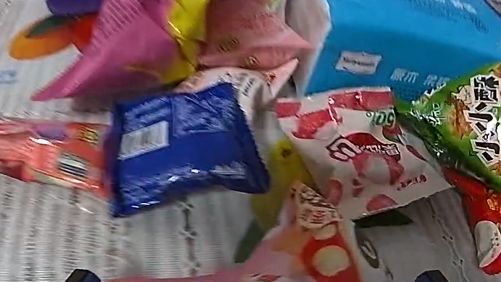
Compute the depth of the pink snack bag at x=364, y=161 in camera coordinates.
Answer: Estimated at 167 mm.
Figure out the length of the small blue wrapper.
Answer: Looks like 61 mm.
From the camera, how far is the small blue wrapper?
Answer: The camera is 145 mm from the small blue wrapper.
